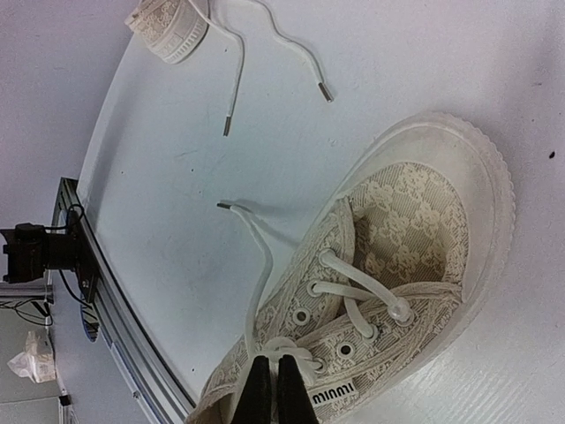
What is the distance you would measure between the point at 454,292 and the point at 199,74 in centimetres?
31.6

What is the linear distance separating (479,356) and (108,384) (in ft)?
1.643

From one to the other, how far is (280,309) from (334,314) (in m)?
0.028

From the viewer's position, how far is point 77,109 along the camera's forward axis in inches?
19.13

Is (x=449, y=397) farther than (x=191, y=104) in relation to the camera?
No

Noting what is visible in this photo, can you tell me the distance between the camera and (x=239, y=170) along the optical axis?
25.4 centimetres

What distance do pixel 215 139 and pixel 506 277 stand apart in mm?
256

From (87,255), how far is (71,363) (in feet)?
1.065

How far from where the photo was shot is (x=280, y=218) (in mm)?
223

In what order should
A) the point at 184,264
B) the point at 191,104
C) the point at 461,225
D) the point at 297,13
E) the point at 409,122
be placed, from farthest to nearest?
the point at 191,104 → the point at 184,264 → the point at 297,13 → the point at 409,122 → the point at 461,225

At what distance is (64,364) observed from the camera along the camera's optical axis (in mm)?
564

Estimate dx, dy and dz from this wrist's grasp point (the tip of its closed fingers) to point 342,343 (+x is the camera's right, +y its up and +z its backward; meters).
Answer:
(0.028, -0.009, -0.036)

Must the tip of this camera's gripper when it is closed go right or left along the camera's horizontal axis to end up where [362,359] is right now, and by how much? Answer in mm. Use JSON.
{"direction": "right", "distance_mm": 37}

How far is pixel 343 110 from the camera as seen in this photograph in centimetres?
20.0

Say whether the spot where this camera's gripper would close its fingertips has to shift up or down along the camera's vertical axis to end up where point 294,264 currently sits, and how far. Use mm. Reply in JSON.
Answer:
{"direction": "up", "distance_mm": 25}

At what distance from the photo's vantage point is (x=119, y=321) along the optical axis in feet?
1.162

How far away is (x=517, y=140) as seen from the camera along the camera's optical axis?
0.426ft

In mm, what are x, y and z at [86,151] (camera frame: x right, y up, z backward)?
(-395, 128, -543)

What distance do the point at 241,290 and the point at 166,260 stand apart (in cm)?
11.3

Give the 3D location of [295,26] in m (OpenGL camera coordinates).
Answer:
(0.017, 0.164, -0.233)

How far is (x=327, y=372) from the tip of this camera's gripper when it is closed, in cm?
5.0

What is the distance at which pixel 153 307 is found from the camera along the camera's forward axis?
0.320 meters

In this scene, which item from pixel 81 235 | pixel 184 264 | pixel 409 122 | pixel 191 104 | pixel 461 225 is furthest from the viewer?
pixel 81 235

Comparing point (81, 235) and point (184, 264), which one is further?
point (81, 235)

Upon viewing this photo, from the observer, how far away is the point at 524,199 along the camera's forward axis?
126 mm

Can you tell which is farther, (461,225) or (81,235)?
(81,235)

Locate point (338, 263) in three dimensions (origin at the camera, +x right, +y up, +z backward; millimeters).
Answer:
(28, -23, -132)
